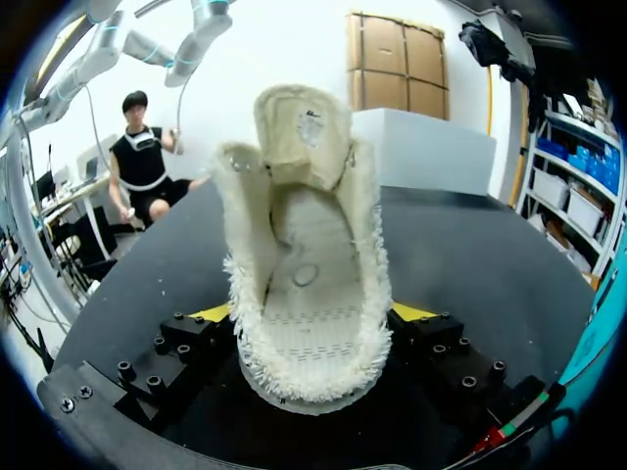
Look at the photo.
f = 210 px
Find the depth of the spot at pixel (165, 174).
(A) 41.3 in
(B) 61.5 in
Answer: A
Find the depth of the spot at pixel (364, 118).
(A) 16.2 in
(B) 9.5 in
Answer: A
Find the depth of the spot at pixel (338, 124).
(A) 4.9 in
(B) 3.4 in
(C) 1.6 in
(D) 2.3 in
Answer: A
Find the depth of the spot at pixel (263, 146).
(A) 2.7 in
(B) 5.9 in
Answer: B
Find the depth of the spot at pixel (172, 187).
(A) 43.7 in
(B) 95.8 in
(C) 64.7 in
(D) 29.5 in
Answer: A
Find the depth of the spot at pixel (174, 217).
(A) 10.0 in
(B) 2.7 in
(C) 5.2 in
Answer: A
